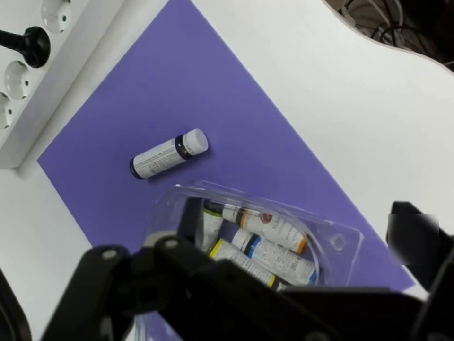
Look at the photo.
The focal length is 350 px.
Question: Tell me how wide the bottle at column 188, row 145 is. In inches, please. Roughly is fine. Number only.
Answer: 1

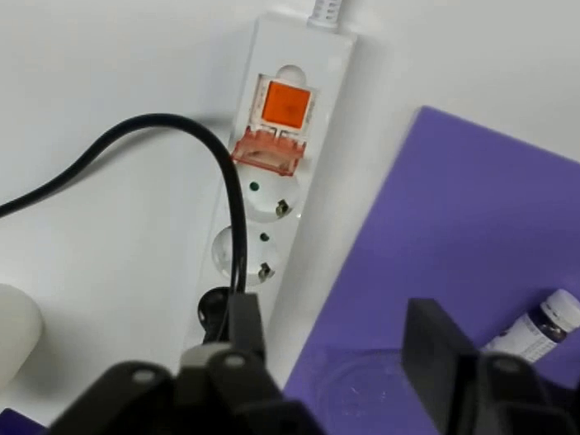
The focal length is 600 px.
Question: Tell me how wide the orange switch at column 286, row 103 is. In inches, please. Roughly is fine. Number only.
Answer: 1

